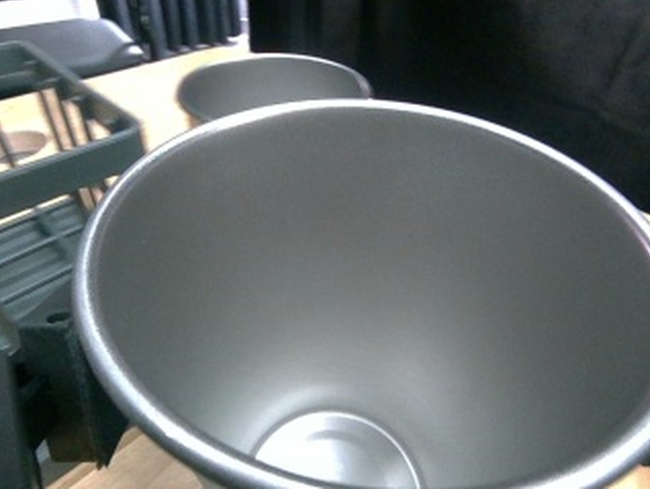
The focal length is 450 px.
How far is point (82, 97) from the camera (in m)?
0.128
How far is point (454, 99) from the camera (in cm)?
120.8
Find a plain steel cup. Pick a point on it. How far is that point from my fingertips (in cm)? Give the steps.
Where the fingertips would meet: pixel (346, 273), depth: about 11.4 cm
Plain steel cup: pixel (234, 84), depth: about 20.5 cm
Ahead = object depth - fingertip depth = 20.5 - 11.4 = 9.1 cm
Right of the fingertips: about -4.4 cm
Down from the fingertips: about -8.1 cm
Distance = sqrt(ahead^2 + right^2 + down^2) = sqrt(9.1^2 + (-4.4)^2 + (-8.1)^2) = 13.0 cm
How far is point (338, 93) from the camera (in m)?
0.201
